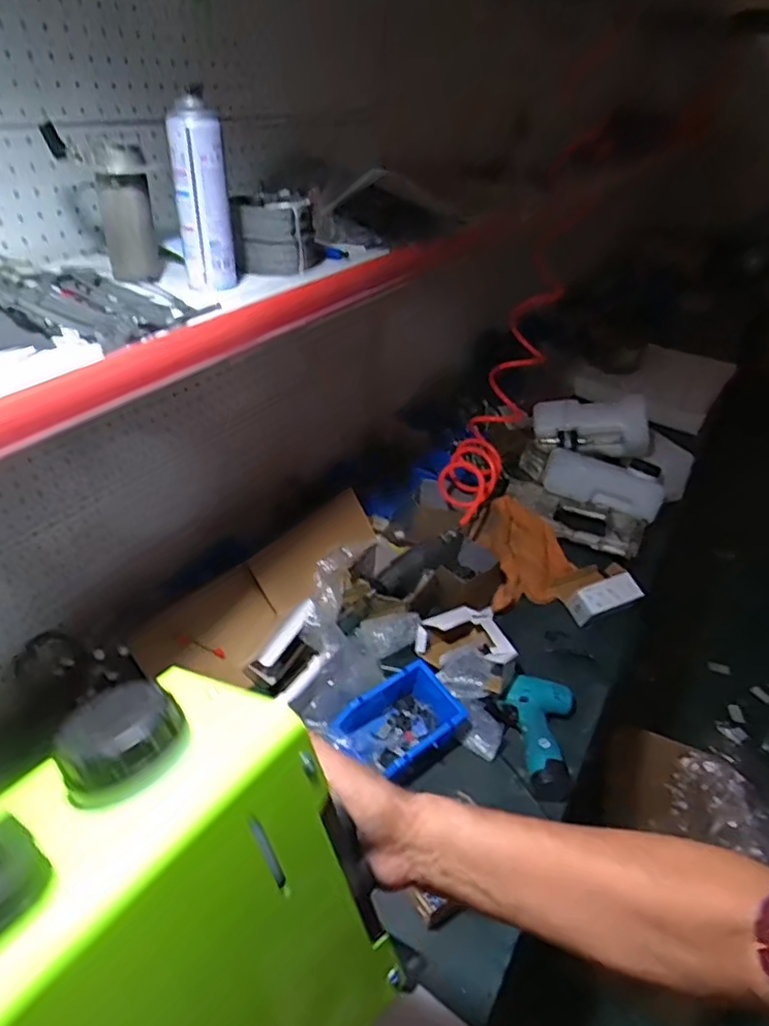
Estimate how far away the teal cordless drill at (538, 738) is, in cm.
97.5
